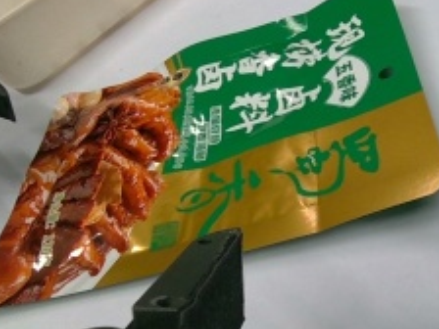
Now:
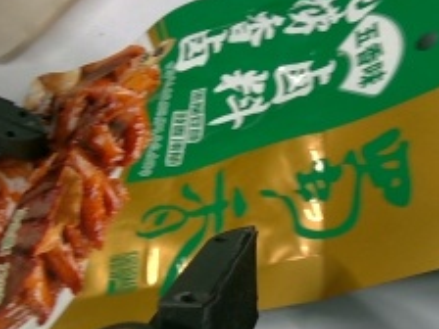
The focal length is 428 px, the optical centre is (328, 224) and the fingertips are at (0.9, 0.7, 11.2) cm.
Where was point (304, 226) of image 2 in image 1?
[304, 189]
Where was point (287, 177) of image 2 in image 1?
[289, 160]
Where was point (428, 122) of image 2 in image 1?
[388, 122]
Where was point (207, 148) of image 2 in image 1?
[226, 146]
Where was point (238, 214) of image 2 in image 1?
[253, 187]
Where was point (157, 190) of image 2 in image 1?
[189, 178]
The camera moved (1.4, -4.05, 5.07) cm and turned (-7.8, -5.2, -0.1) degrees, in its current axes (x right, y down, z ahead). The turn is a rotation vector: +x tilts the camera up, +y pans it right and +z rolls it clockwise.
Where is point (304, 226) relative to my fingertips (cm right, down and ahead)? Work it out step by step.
Same point in image 1: (304, 189)
Lens distortion: small
With the camera's turn undone = (304, 189) rotated by (7.8, 5.2, 0.1) degrees = (343, 129)
Parallax in y = 129 − 226 = -97 px
Pixels from centre = 129 − 224 = -95 px
Depth = (focal length × move down − pixels from centre × move ahead) ÷ parallax = (428 × (-4.05) − (-95) × 5.07) ÷ (-97) = (-1733.4 − (-481.65)) ÷ (-97) = -1251.75 ÷ (-97) = 12.9 cm
Right of the camera = (x − centre x) × depth ÷ focal length = (304 − 328) × 12.9 ÷ 428 = -0.7 cm
Down from the camera = (y − centre y) × depth ÷ focal length = (226 − 224) × 12.9 ÷ 428 = 0.1 cm
Offset = (right, down, depth) − fingertips = (-0.7, 0.1, 12.9) − (0.9, 0.7, 11.2) = (-1.6, -0.6, 1.7) cm
Would closing now pinch that exact spot? no
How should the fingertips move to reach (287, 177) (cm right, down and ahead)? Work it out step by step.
Same point in image 1: (289, 160)
Lens distortion: small
With the camera's turn undone = (289, 160) rotated by (7.8, 5.2, 0.1) degrees = (328, 99)
Parallax in y = 99 − 177 = -78 px
Pixels from centre = 99 − 224 = -125 px
Depth = (focal length × move down − pixels from centre × move ahead) ÷ parallax = (428 × (-4.05) − (-125) × 5.07) ÷ (-78) = (-1733.4 − (-633.75)) ÷ (-78) = -1099.65 ÷ (-78) = 14.1 cm
Right of the camera = (x − centre x) × depth ÷ focal length = (287 − 328) × 14.1 ÷ 428 = -1.4 cm
Down from the camera = (y − centre y) × depth ÷ focal length = (177 − 224) × 14.1 ÷ 428 = -1.5 cm
Offset = (right, down, depth) − fingertips = (-1.4, -1.5, 14.1) − (0.9, 0.7, 11.2) = (-2.3, -2.2, 2.9) cm
Would closing now pinch that exact spot? no
